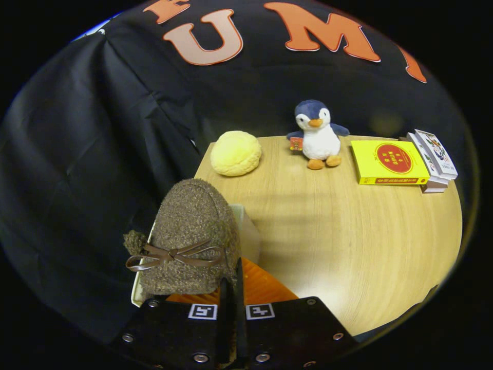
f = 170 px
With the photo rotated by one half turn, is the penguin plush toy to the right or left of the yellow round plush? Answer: Left.
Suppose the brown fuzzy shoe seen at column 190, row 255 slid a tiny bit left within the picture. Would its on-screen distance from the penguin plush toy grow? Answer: Yes.
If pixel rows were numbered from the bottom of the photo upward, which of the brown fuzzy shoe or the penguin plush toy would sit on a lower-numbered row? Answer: The brown fuzzy shoe.
